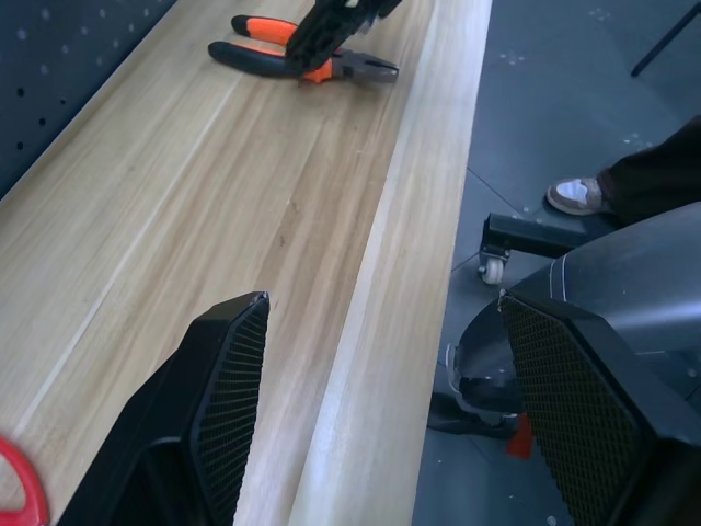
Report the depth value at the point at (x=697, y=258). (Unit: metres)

0.267m

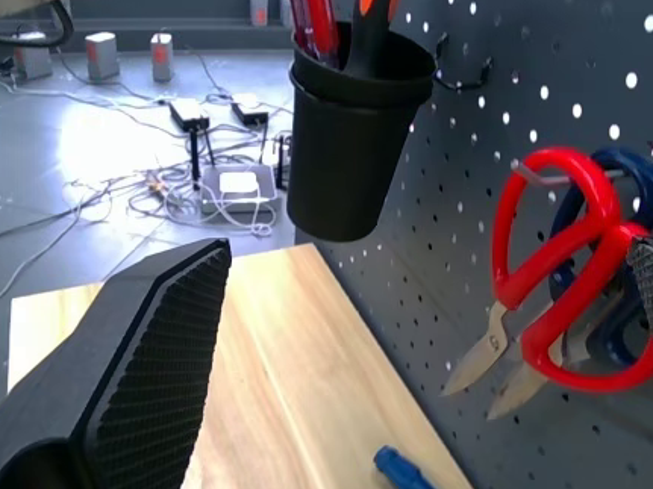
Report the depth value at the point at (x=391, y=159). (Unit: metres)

0.360m

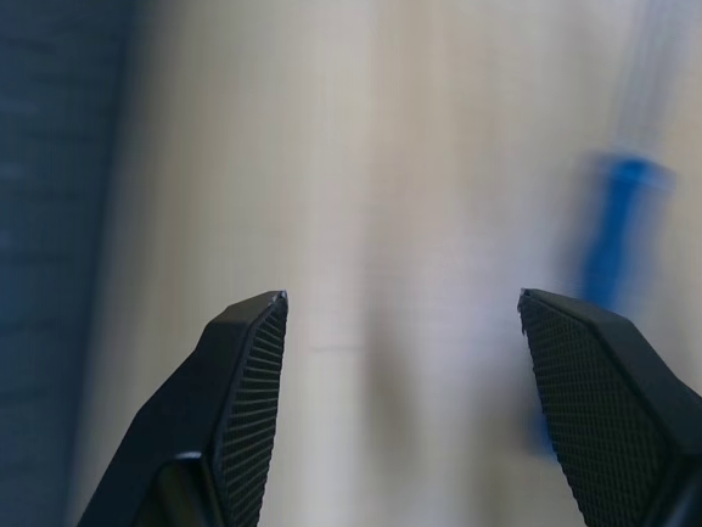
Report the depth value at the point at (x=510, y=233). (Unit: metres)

0.146m

